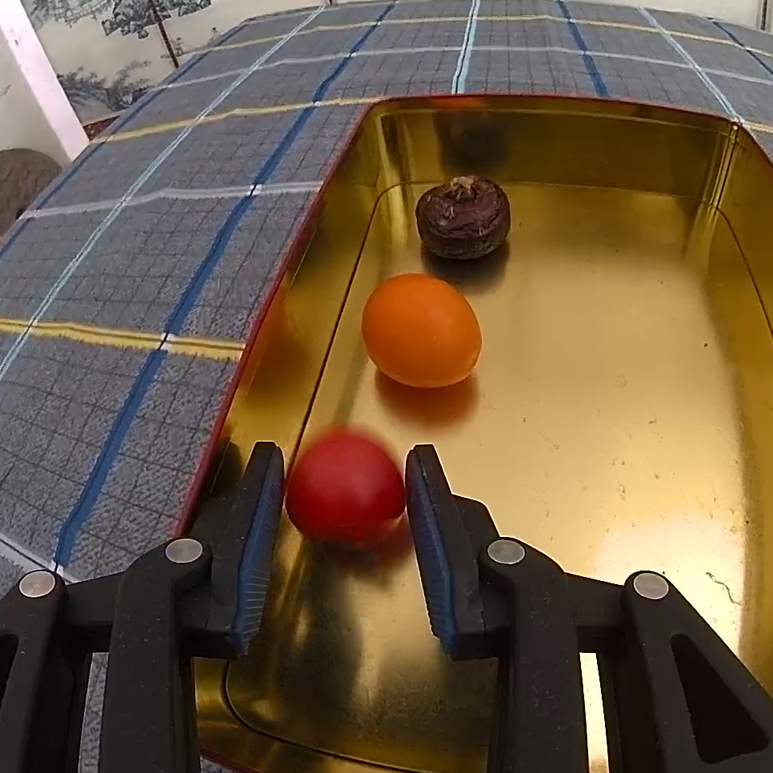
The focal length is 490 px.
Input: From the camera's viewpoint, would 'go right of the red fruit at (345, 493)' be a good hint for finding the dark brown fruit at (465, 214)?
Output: yes
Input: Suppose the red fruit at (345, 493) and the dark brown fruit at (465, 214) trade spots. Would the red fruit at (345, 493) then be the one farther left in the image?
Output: no
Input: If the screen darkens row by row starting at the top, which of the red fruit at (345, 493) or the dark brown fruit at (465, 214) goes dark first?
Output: the dark brown fruit
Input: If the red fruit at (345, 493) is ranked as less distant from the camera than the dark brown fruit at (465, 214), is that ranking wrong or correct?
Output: correct
